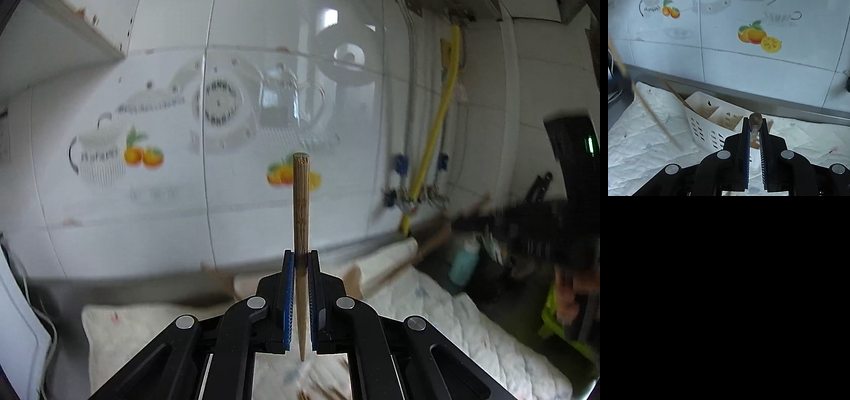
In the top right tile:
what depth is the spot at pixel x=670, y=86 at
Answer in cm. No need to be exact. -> 52 cm
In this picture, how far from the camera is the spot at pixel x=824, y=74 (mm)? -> 325 mm
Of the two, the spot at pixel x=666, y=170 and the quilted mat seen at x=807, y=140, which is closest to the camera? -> the spot at pixel x=666, y=170
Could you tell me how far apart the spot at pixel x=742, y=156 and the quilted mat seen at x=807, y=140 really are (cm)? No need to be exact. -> 40 cm
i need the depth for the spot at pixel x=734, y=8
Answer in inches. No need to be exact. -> 12 in
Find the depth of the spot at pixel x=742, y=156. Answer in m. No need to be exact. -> 0.08 m
